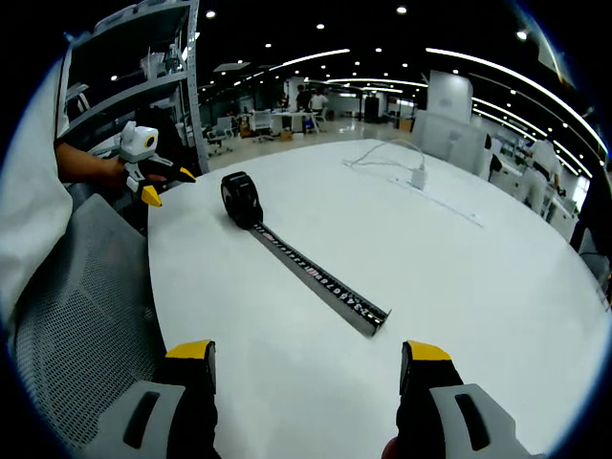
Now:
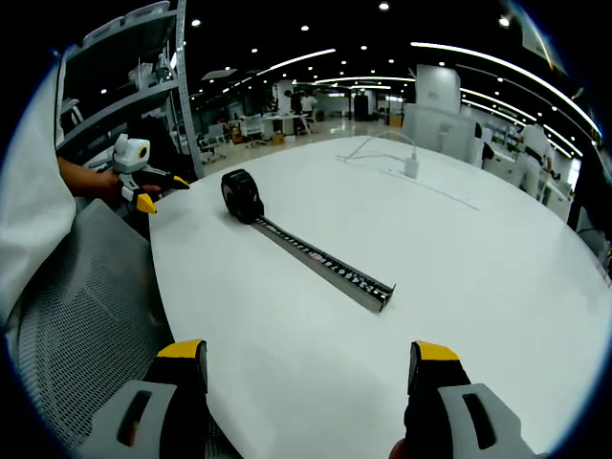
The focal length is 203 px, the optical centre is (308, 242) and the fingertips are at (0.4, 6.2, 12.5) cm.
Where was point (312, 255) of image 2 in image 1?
[308, 270]
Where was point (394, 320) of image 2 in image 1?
[386, 346]
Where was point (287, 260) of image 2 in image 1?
[282, 272]
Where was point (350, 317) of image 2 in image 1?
[341, 340]
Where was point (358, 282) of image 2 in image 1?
[352, 304]
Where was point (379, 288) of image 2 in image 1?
[374, 312]
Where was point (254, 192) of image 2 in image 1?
[254, 197]
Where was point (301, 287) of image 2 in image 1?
[294, 303]
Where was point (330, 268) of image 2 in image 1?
[325, 286]
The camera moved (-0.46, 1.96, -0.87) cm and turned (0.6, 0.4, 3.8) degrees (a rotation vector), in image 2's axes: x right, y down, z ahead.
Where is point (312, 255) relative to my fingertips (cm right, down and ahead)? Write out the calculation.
Same point in image 1: (308, 270)
Lens distortion: small
Without the rotation = (308, 270) rotated by (-0.6, -0.4, -3.8) degrees = (309, 272)
Disparity in y = 272 - 255 = 17 px
Pixels from centre = 272 - 242 = 30 px
Depth = (focal length × move down - pixels from centre × move ahead) / disparity = (203 × 1.96 - 30 × (-0.87)) / 17 = (397.88 - (-26.1)) / 17 = 423.98 / 17 = 24.9 cm
Right of the camera = (x - centre x) × depth / focal length = (312 - 308) × 24.9 / 203 = 0.5 cm
Down from the camera = (y - centre y) × depth / focal length = (255 - 242) × 24.9 / 203 = 1.6 cm
Offset = (right, down, depth) - fingertips = (0.5, 1.6, 24.9) - (0.4, 6.2, 12.5) = (0.1, -4.6, 12.4) cm
If I closed now, would that point be between the fingertips? no
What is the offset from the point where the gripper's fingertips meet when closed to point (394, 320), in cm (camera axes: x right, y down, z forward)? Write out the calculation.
Same point in image 1: (386, 346)
Lens distortion: too large to triangulate
Estimated depth ≈ 17.3 cm
Right of the camera ≈ 8.3 cm
Down from the camera ≈ 7.5 cm
Offset = (right, down, depth) - fingertips = (8.3, 7.5, 17.3) - (0.4, 6.2, 12.5) = (7.9, 1.3, 4.8) cm
If I closed now, would that point be between the fingertips? no
